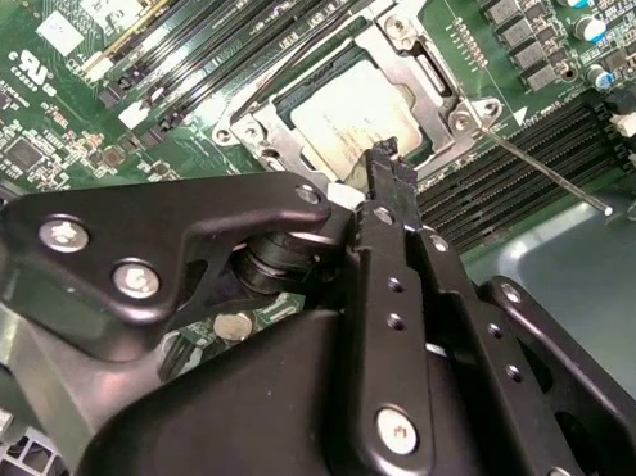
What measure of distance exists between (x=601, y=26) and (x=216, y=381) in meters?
0.18

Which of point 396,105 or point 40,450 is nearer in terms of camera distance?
point 396,105

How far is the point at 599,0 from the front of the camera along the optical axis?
0.17 metres

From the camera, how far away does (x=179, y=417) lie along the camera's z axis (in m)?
0.06

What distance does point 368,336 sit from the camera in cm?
7.9

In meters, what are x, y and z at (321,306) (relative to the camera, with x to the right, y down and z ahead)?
(0.001, 0.015, 0.113)

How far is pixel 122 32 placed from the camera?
7.40 inches

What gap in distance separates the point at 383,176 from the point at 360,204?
2.5cm

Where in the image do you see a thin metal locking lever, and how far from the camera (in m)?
[550, 171], 0.208 m

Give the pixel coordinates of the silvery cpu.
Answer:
(346,114)

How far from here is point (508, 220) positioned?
0.23 meters

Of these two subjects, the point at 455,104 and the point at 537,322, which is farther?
the point at 455,104

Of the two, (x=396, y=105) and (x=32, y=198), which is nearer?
(x=32, y=198)

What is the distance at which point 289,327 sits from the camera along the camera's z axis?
8.5cm

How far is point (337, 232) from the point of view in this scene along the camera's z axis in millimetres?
120

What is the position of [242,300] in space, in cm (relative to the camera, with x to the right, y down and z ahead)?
(-1.6, 1.3, 11.1)

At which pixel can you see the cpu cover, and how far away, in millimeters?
[429,71], 187 millimeters

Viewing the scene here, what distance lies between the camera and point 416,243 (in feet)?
0.42

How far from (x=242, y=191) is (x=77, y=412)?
52mm

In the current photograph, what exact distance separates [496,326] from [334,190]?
5.8cm
